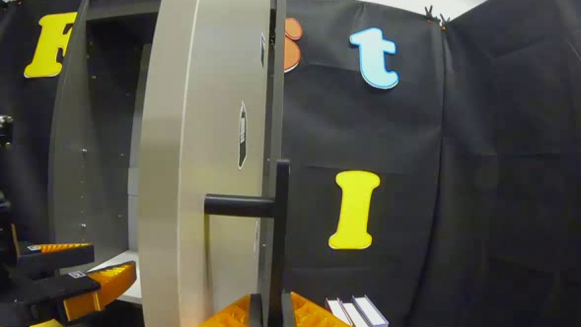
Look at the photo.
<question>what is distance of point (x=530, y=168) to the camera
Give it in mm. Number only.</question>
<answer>661</answer>
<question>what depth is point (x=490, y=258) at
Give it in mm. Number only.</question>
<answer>743</answer>
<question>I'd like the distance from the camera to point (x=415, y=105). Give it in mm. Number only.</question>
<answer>999</answer>
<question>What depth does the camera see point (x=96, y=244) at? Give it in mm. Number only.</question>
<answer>535</answer>
